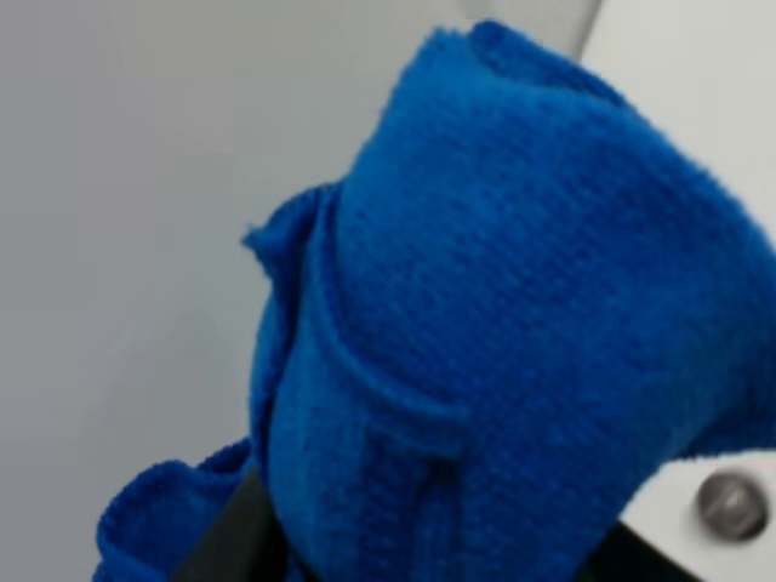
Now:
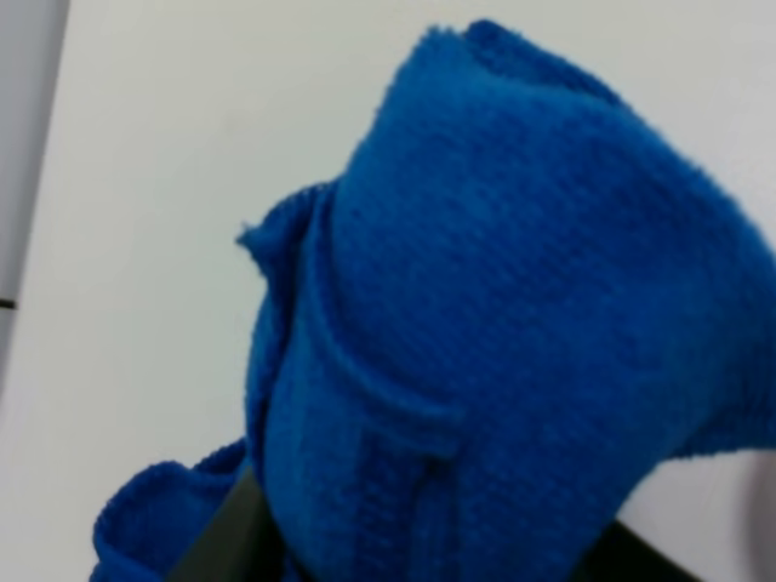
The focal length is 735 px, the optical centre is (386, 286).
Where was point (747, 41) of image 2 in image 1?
out of view
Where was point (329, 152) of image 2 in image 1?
out of view
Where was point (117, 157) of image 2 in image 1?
[672, 29]
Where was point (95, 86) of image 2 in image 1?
out of view
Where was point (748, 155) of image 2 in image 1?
out of view
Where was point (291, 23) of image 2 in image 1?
out of view
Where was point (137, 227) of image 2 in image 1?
[688, 74]
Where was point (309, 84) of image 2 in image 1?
out of view
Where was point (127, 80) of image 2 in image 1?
out of view
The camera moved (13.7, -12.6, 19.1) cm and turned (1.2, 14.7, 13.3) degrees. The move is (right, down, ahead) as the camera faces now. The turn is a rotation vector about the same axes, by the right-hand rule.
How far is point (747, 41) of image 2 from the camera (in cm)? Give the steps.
In image 1: out of view, so can't triangulate
Depth ≈ 20.5 cm
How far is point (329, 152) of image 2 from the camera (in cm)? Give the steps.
In image 1: out of view, so can't triangulate
Depth ≈ 27.0 cm
